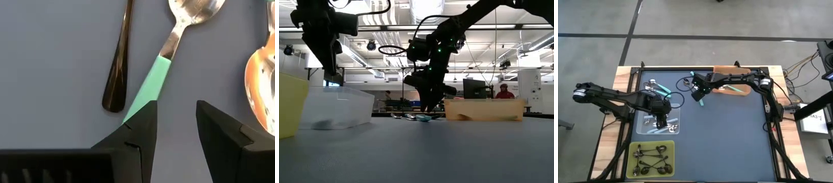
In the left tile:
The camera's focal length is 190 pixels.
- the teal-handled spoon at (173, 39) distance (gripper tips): 52 mm
